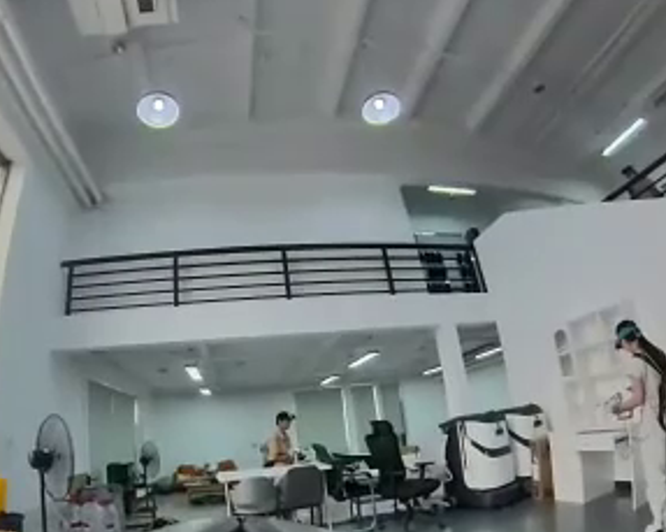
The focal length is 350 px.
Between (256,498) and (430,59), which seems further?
(430,59)

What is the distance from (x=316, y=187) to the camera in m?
5.604

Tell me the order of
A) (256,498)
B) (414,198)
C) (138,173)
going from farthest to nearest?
(414,198), (138,173), (256,498)

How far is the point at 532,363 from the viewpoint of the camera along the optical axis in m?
4.259

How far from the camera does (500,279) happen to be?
498.4cm

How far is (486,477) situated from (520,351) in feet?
5.775

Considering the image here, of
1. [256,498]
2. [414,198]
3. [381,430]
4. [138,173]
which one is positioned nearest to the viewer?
[256,498]

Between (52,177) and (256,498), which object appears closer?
(256,498)

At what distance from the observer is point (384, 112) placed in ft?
15.762

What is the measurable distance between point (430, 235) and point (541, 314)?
368.3 centimetres

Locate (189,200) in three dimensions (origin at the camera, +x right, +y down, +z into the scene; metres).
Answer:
(-2.087, -1.036, 4.949)

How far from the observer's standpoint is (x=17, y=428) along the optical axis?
2264 millimetres

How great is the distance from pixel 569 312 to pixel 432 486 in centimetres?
249.0

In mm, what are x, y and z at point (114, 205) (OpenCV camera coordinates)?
(-3198, -1050, 4643)

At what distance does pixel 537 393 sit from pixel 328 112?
17.303 ft

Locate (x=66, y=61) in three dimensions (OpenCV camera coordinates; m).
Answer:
(-3.252, -2.929, 3.585)

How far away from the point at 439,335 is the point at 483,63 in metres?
4.419

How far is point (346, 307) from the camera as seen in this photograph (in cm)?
461.0

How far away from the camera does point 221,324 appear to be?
159.58 inches

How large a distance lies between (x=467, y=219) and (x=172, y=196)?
618.7cm

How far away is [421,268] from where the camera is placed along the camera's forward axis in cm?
549.0

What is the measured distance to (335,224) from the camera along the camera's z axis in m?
5.401

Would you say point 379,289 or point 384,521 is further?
point 379,289
